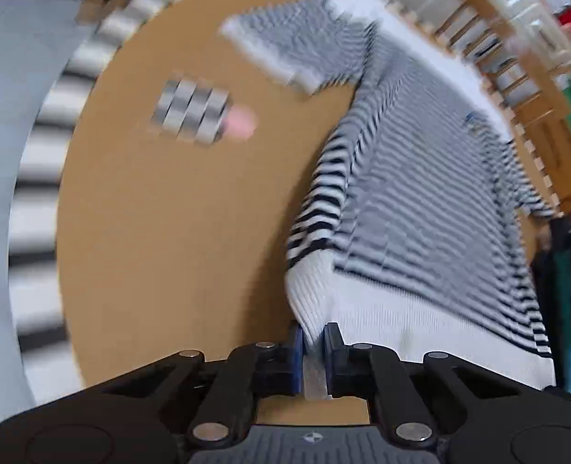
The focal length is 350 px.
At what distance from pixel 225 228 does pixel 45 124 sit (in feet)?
0.471

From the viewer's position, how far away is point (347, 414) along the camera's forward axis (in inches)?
8.23

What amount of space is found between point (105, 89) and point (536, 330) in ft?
1.541

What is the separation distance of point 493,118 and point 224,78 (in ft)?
1.622

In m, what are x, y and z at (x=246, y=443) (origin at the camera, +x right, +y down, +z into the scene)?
(-0.008, 0.039, 0.056)

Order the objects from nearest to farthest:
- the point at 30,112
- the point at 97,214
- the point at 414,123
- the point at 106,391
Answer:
1. the point at 106,391
2. the point at 97,214
3. the point at 414,123
4. the point at 30,112

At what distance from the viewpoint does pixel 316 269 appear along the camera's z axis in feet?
0.535

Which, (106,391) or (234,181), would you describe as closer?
(106,391)

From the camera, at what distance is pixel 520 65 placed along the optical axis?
71.5 centimetres

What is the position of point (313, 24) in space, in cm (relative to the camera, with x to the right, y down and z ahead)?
(2.7, -23.7, 34.6)

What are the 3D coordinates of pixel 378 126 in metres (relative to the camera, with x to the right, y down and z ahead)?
(0.086, -0.100, 0.308)

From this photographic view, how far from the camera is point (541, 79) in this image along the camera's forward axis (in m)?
0.698

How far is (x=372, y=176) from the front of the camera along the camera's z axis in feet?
0.899

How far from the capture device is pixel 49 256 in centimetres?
16.3

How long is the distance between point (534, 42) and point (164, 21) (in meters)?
1.578

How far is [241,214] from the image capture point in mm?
222

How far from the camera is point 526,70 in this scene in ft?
2.336

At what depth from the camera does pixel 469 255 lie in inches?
12.04

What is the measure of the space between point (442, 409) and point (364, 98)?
0.991 feet

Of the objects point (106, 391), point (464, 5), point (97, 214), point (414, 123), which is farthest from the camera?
point (464, 5)

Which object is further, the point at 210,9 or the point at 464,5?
the point at 464,5

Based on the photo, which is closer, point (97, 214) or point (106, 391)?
point (106, 391)

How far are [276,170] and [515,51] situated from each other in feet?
2.909
